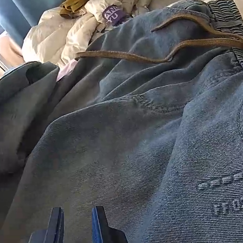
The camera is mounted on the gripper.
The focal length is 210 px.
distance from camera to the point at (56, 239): 0.080 m.
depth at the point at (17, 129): 0.247 m.
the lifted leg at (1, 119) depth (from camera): 0.244 m.
